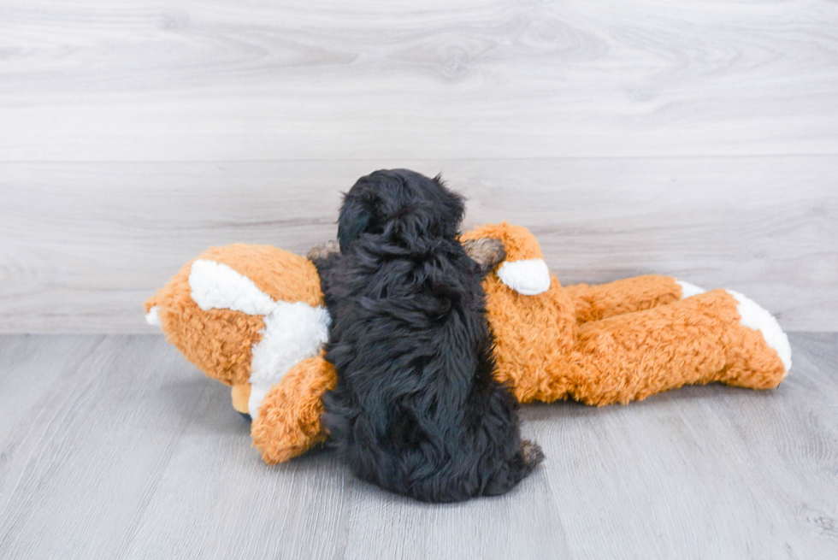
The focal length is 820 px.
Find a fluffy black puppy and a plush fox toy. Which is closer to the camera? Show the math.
Fluffy black puppy: pixel (416, 349), depth ≈ 58.7 cm
Plush fox toy: pixel (525, 320), depth ≈ 69.1 cm
Compare the depths: 58.7 < 69.1
Answer: fluffy black puppy
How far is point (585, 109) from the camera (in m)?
0.784
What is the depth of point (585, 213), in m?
0.816
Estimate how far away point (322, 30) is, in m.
0.766
